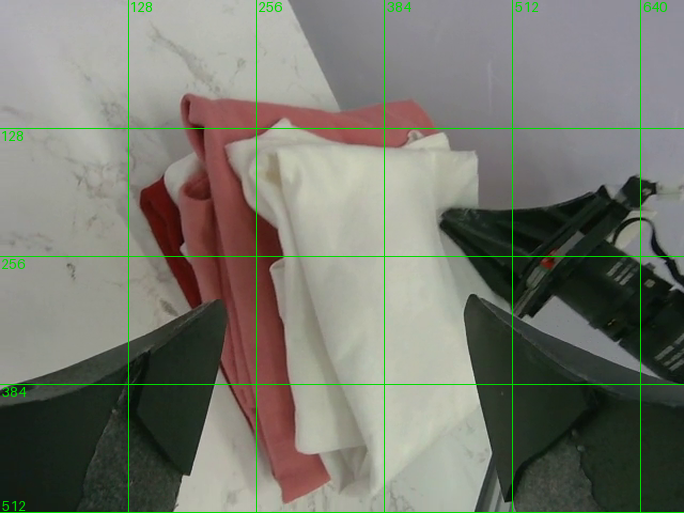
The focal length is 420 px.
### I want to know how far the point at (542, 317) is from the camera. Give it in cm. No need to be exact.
around 50cm

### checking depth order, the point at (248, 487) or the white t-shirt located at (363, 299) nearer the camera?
the white t-shirt located at (363, 299)

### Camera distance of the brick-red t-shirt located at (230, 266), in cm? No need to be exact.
around 23cm

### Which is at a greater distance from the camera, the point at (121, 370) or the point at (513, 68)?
the point at (513, 68)

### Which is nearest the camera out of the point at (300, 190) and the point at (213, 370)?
the point at (213, 370)

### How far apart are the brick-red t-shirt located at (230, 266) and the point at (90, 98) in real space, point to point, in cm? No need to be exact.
around 13cm

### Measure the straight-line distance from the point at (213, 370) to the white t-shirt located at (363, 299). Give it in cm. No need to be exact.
around 10cm

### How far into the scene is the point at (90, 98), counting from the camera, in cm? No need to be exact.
around 24cm

